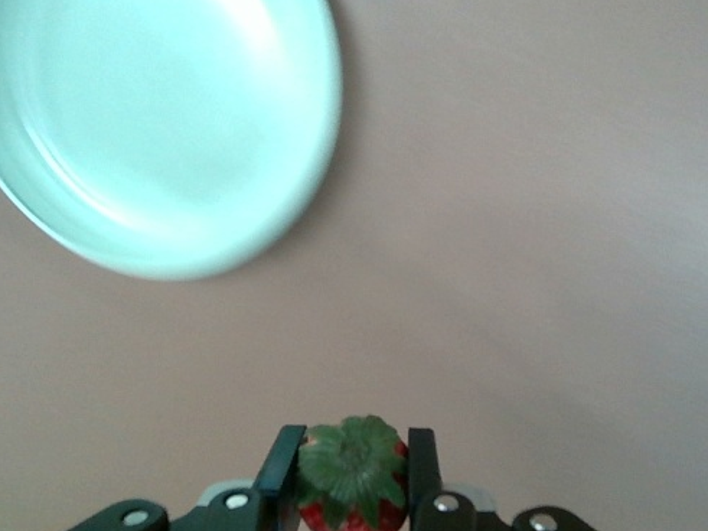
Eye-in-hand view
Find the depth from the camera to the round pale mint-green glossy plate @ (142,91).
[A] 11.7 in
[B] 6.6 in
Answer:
[A]
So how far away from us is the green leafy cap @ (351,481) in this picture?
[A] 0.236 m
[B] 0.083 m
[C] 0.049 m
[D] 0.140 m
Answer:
[D]
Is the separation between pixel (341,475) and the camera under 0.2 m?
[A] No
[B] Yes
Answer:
[B]
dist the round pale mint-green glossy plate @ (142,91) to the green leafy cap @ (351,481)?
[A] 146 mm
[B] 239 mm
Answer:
[B]
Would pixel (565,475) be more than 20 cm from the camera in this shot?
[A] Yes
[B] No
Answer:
[A]
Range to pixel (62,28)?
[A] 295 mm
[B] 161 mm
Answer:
[A]
